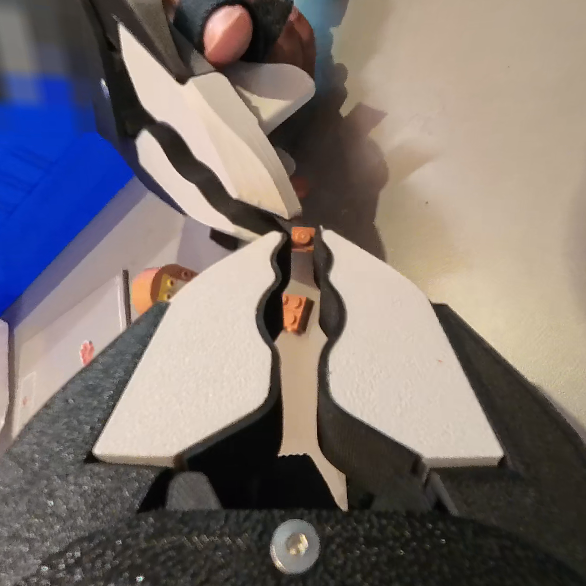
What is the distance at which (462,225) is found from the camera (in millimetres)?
163

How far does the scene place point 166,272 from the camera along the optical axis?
0.224 m

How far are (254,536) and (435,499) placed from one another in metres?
0.027

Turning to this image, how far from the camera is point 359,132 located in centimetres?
20.7

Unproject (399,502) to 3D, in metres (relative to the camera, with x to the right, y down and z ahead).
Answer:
(0.015, 0.029, 0.058)

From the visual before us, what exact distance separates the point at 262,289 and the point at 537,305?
102mm

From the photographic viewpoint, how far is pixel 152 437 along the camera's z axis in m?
0.067

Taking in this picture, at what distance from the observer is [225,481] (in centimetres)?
7.3

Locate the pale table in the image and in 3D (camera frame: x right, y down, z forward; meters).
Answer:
[551, 153], at (0.100, -0.054, 0.151)

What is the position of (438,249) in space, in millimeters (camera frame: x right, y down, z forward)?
(61, -19, 166)

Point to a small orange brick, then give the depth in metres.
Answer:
(303, 238), 0.137 metres

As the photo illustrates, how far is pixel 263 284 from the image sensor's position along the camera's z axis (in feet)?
0.330

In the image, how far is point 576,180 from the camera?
5.66 inches

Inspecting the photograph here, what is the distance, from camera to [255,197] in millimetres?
139
